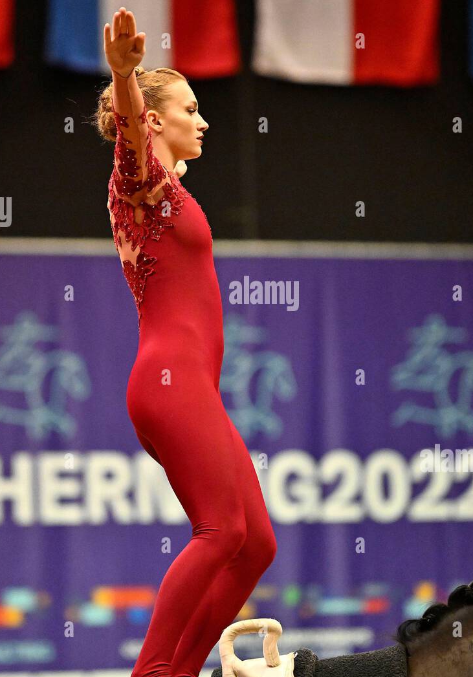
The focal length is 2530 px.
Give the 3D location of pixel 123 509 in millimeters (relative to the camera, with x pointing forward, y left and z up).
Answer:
(12684, 564, -859)

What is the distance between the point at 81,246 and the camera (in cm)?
1291

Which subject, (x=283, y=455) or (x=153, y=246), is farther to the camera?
(x=283, y=455)

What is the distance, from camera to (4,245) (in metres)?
12.8

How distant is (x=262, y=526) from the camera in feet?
19.0

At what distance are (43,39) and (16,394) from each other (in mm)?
1856

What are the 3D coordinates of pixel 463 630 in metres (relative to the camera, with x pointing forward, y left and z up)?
(5.42, -0.49, -0.63)

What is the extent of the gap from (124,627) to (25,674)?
56 centimetres

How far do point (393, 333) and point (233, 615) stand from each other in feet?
25.6

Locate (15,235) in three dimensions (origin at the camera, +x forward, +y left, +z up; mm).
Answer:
(12870, 1125, 523)

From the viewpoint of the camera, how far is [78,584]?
12642 mm

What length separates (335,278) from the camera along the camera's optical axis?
13.3 meters

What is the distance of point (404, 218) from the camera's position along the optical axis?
44.9 feet

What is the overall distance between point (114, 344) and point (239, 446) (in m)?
7.17

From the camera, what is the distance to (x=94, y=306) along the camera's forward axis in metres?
12.9

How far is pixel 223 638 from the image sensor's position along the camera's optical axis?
5227 millimetres

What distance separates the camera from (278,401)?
1313 centimetres

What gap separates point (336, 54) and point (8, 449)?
2722 millimetres

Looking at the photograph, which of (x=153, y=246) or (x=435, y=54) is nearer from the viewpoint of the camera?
(x=153, y=246)

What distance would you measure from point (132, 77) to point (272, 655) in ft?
4.21
